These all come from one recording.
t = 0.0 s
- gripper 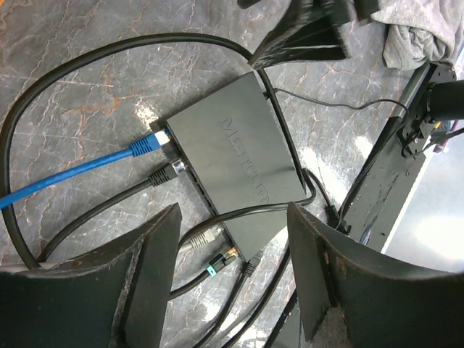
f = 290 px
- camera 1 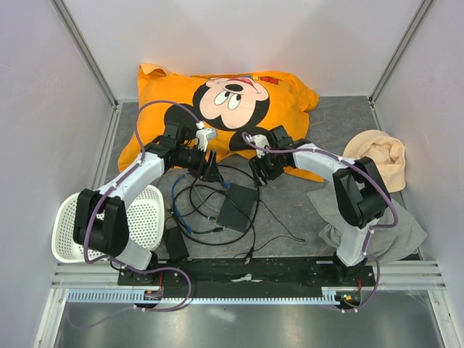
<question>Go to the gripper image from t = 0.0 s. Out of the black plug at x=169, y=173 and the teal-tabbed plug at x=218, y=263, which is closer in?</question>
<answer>the black plug</answer>
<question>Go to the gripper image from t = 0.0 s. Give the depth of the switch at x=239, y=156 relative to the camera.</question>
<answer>26.8 cm</answer>
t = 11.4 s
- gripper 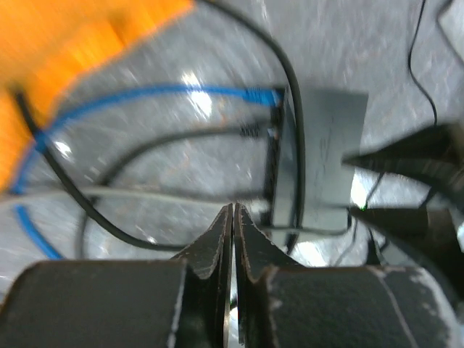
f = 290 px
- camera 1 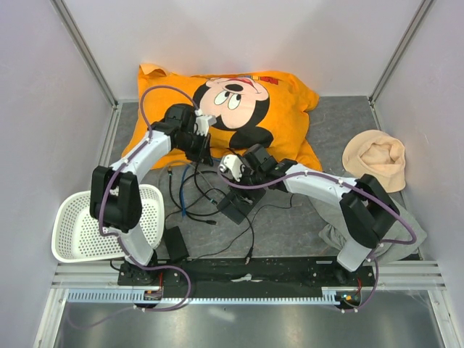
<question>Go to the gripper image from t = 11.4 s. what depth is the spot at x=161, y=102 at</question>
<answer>22.5 cm</answer>
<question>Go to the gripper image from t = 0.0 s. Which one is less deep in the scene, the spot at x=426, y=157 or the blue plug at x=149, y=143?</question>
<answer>the blue plug at x=149, y=143</answer>
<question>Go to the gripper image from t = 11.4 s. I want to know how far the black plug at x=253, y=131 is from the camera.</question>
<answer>26.8 cm</answer>
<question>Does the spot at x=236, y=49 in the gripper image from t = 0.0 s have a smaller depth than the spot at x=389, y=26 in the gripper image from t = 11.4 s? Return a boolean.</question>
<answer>true</answer>
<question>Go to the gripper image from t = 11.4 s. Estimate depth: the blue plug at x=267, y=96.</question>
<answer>24.8 cm</answer>
